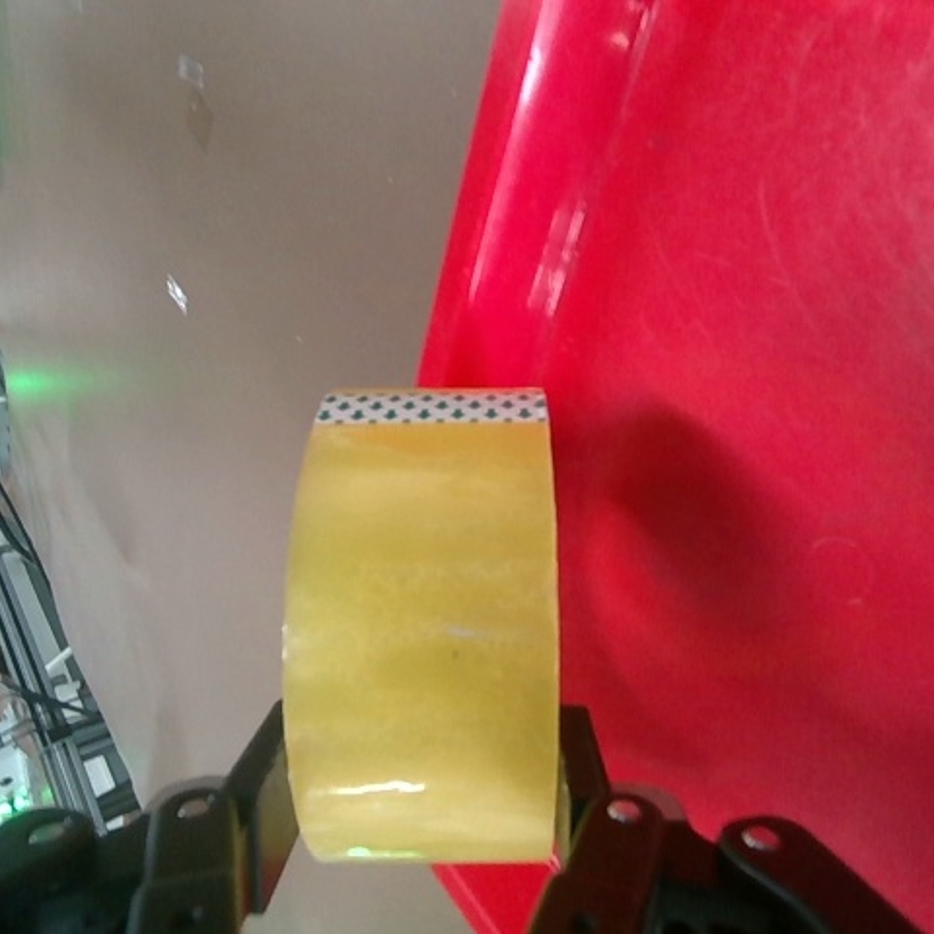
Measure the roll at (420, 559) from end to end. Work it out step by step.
Actual size ≈ 9.0 cm
Opposite edges: (420, 392), (420, 861)
Size in pixels = 861 − 392 = 469 px
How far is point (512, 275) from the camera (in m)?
0.221
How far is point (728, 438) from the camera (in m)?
0.193
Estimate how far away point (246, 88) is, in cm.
35.6
